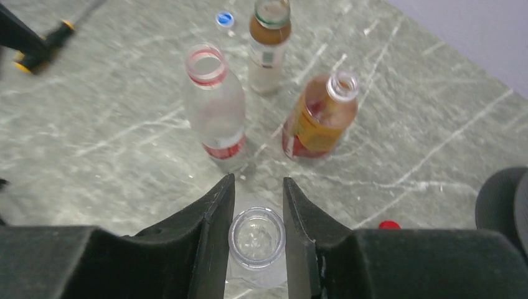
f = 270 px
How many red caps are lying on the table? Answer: There is one.
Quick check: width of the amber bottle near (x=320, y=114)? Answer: 2.5 in
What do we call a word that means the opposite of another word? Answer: It is called an antonym.
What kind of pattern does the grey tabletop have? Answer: Marble-like veins
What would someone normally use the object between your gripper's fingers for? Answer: Holding drinks
